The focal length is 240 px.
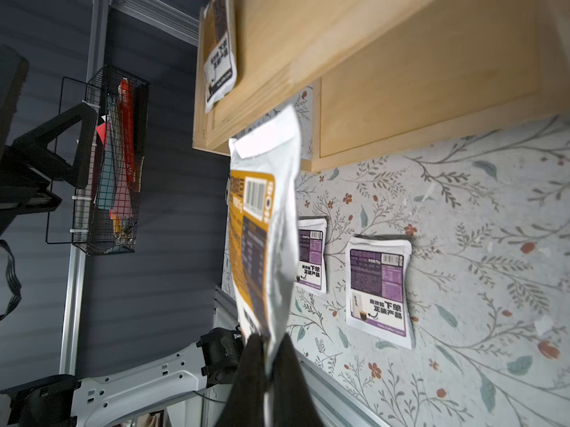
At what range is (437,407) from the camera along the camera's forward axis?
28.0 centimetres

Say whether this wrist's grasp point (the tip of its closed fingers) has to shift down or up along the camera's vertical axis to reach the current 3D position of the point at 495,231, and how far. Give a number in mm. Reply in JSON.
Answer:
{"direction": "up", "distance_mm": 32}

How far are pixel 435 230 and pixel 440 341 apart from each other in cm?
11.6

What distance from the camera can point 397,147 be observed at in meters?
0.31

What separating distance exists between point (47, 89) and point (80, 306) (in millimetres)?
477

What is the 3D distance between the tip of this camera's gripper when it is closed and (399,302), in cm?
26.0

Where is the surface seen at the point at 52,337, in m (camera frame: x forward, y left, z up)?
(0.538, 0.549, -0.274)

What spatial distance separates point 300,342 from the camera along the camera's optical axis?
1.507 feet

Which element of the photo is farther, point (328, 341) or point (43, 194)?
point (328, 341)

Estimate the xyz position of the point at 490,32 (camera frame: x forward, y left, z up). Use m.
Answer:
(0.243, -0.200, 0.165)

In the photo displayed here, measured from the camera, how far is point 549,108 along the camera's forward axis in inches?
8.36

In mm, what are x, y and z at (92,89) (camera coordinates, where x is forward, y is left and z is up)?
(542, 463, 278)

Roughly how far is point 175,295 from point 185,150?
0.41 m

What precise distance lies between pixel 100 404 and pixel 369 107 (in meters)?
0.58

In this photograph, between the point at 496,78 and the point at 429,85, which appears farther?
the point at 429,85

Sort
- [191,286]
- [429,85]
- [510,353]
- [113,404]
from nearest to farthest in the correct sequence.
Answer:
[510,353], [429,85], [113,404], [191,286]

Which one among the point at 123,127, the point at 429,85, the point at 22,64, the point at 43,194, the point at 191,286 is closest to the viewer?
the point at 22,64

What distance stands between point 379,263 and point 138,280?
0.63 meters

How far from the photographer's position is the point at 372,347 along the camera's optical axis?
0.34 meters

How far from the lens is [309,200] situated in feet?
1.52

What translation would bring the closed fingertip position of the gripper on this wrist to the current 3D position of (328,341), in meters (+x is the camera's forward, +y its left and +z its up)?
(0.310, -0.076, -0.149)

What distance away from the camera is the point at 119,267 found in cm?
61.7

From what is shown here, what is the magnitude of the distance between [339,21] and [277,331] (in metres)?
0.16

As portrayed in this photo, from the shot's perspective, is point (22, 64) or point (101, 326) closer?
point (22, 64)

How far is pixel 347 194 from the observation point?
1.293ft

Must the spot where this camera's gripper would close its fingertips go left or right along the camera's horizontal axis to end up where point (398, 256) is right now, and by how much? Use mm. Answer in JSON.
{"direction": "right", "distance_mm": 146}

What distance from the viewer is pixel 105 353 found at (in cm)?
60.6
